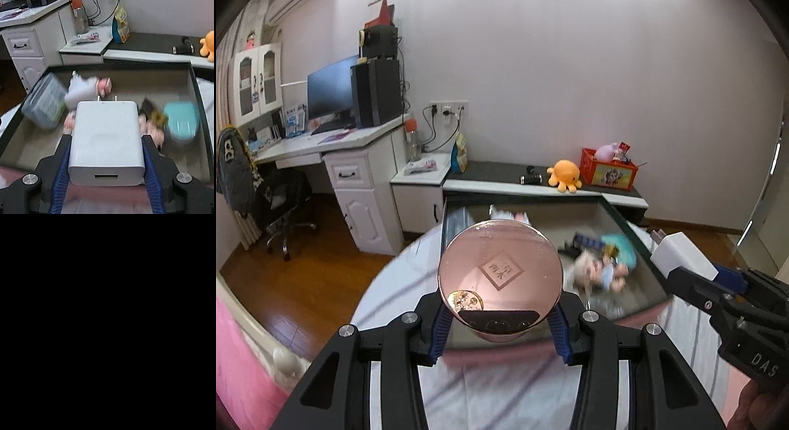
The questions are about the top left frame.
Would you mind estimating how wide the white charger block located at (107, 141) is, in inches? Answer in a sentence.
Edge to edge, the white charger block located at (107, 141) spans 1.5 inches.
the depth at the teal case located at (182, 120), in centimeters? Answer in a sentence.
The estimated depth of the teal case located at (182, 120) from the camera is 26.4 centimeters.
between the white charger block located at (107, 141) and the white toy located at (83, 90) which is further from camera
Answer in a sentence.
Ranking the white charger block located at (107, 141) and the white toy located at (83, 90) by depth, the farther comes out as the white toy.
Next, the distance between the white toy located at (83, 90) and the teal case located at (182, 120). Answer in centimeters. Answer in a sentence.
In the real scene, the white toy located at (83, 90) and the teal case located at (182, 120) are separated by 16.1 centimeters, point to point.
